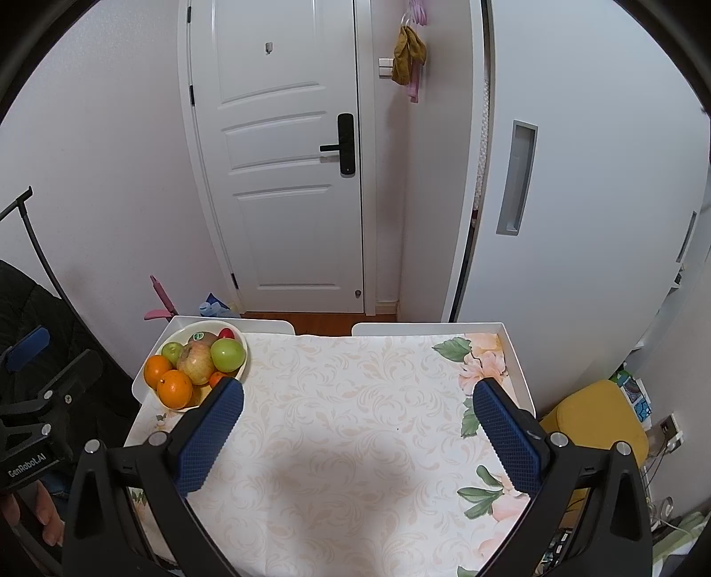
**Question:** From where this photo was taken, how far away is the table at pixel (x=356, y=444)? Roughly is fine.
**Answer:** 33 cm

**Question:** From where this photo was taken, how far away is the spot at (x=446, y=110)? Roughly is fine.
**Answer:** 40 cm

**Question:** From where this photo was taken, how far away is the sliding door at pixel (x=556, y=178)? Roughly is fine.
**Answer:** 33 cm

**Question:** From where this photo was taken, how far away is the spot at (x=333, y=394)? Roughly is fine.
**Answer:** 39 cm

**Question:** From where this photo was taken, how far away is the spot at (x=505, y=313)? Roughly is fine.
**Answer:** 53 cm

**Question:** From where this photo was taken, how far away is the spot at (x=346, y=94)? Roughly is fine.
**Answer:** 86 cm

